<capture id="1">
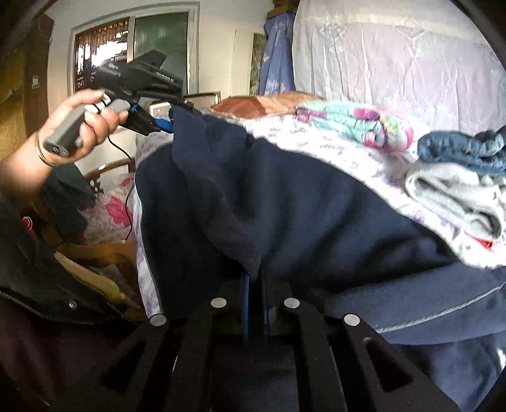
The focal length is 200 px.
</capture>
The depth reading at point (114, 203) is 576 millimeters.
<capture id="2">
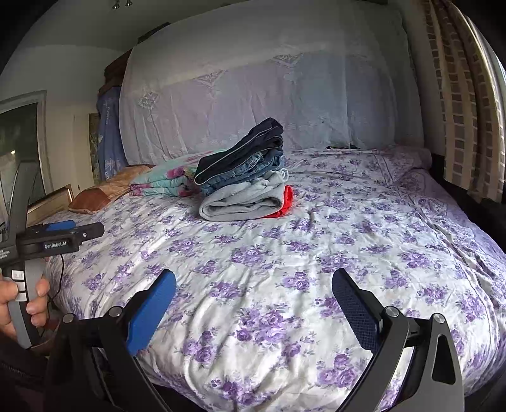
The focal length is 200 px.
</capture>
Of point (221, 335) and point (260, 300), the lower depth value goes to point (221, 335).
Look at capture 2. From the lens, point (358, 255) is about 322 millimeters away.
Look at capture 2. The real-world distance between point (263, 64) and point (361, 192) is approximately 785 millimeters.
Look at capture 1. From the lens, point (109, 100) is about 168 millimeters away.
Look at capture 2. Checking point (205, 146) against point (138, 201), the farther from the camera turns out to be point (205, 146).
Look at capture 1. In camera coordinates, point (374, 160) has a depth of 343 millimeters.
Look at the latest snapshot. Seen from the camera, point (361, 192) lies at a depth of 620 millimeters.
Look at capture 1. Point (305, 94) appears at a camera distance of 862 millimeters.
